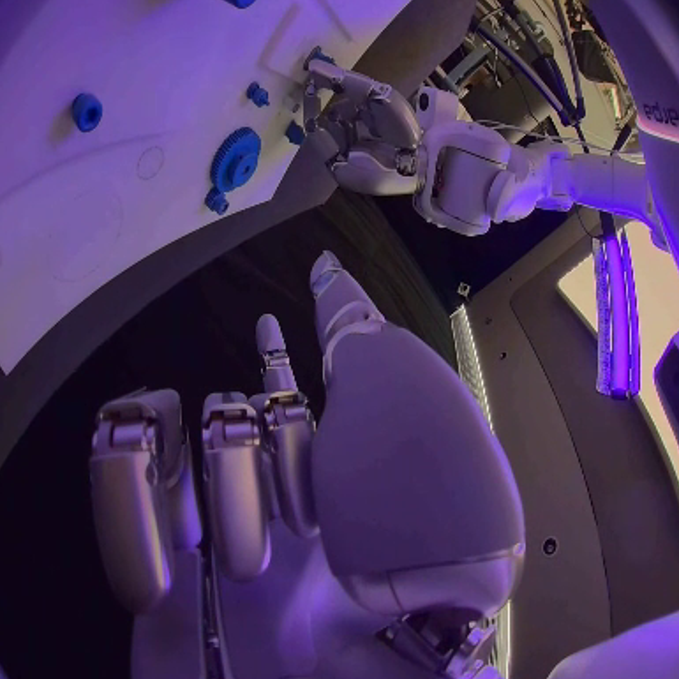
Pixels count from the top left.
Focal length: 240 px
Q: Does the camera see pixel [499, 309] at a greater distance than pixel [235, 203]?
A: Yes
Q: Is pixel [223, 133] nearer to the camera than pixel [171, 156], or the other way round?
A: Pixel [171, 156]
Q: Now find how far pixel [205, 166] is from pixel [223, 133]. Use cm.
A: About 3.1 centimetres
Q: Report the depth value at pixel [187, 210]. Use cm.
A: About 20.6 centimetres
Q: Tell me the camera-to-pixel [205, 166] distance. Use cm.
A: About 18.6 centimetres
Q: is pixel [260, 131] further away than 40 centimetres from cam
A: No
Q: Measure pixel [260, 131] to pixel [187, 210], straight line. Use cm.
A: About 10.4 centimetres
